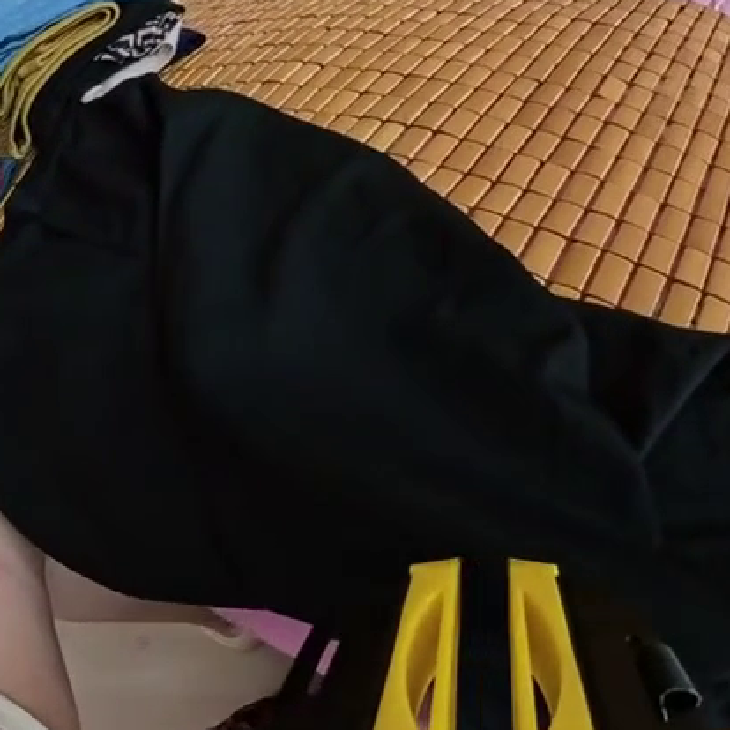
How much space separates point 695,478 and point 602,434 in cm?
5.6

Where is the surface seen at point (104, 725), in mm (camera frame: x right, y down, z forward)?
(-574, 639, 759)

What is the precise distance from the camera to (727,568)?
0.177m

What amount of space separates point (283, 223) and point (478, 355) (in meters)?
0.158

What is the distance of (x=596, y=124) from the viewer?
37.7 cm

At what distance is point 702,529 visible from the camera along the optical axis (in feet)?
0.642

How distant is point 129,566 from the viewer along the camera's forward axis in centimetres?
27.6

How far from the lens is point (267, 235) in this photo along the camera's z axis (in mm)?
326

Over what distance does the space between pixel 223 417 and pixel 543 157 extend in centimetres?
29.3

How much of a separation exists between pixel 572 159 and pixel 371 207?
6.35 inches

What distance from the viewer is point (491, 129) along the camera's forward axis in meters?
0.391

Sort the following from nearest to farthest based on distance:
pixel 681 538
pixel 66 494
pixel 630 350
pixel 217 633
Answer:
pixel 681 538 → pixel 630 350 → pixel 66 494 → pixel 217 633

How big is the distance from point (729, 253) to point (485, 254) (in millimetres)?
174

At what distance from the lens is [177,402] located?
0.939ft

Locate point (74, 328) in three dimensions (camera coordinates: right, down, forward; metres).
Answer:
(-0.210, -0.041, 0.348)

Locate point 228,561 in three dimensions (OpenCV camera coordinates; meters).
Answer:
(-0.077, 0.099, 0.251)

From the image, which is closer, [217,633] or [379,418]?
[379,418]

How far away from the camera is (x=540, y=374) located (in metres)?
0.242

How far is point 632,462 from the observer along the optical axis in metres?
0.214

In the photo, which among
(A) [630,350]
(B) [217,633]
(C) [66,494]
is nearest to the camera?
(A) [630,350]

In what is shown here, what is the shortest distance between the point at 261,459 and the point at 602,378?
183 millimetres

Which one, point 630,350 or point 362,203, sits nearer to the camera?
point 630,350

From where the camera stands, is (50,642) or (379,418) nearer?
(379,418)
